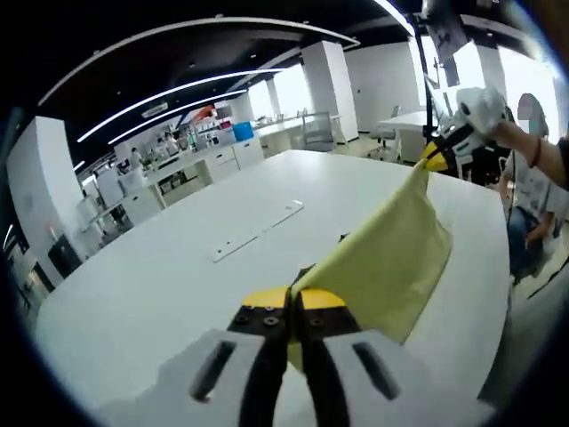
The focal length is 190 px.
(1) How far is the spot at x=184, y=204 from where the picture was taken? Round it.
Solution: 0.79m.
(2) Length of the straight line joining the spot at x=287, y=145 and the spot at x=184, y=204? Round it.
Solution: 2.90m.
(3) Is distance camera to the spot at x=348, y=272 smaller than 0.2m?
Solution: Yes.
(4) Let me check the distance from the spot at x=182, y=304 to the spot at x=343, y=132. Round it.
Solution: 4.44m.
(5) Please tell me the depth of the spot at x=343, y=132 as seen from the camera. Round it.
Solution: 4.00m.
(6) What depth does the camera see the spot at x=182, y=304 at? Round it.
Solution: 0.31m.
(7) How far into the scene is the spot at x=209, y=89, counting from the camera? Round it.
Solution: 4.93m.
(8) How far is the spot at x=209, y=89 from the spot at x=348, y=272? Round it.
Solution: 6.91m.
